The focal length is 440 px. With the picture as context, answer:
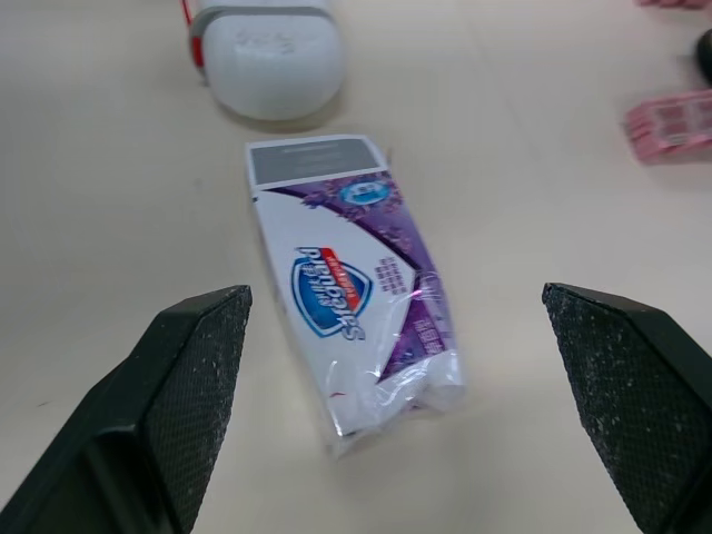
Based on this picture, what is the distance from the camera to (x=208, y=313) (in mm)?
78

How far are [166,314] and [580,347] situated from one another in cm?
8.0

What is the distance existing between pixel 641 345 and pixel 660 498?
23 mm

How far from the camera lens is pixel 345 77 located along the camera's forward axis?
25.3 centimetres

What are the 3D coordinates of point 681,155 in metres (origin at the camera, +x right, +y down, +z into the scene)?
(0.204, -0.071, 0.270)

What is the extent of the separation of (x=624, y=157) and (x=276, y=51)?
0.211 meters

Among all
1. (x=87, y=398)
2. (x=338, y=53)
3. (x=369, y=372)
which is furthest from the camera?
(x=338, y=53)

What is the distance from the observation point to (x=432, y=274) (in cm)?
17.5

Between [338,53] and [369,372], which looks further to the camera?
[338,53]

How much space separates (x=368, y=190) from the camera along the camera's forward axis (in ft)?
0.625

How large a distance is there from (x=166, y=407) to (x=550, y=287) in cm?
8.6

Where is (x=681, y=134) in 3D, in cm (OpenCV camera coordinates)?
(19.2, -8.0, 25.4)

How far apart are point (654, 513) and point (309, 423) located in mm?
127

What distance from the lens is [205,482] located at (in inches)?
2.91

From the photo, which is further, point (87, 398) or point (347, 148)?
point (347, 148)

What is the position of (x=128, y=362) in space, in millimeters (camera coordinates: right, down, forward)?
(-34, 14, 64)

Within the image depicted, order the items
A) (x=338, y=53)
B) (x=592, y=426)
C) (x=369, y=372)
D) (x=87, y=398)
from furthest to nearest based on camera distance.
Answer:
(x=338, y=53) > (x=369, y=372) > (x=592, y=426) > (x=87, y=398)

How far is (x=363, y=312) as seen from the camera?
0.533 feet

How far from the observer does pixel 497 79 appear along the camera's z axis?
0.910ft

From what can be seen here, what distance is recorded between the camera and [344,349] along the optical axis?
0.505 feet

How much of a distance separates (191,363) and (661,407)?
0.238ft

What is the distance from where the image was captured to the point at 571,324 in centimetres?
9.2

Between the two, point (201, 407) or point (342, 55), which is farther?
point (342, 55)
